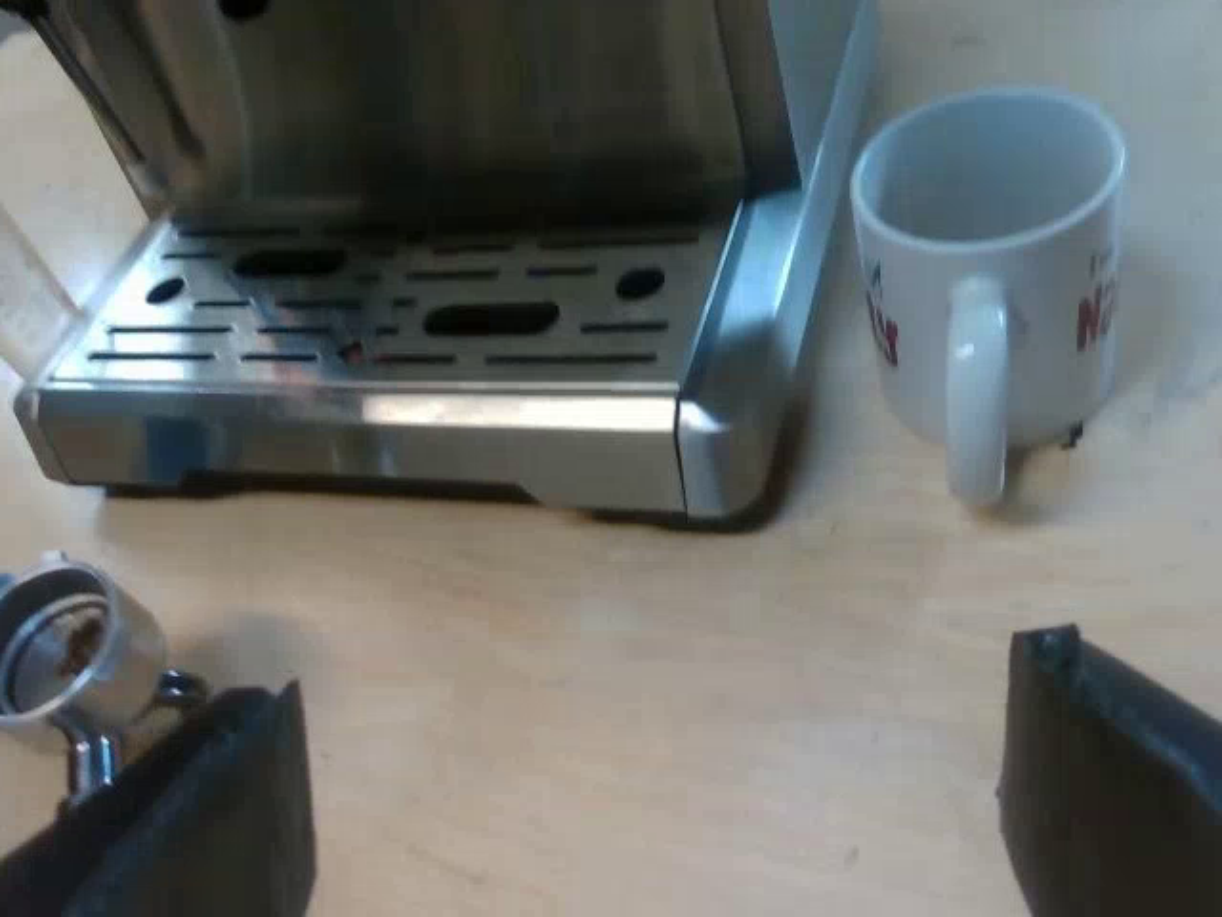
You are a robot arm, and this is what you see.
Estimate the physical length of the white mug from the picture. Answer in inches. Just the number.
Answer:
5.5
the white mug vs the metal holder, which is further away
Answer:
metal holder
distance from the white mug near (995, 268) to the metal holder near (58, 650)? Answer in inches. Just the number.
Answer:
12.9
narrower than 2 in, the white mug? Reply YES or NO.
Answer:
NO
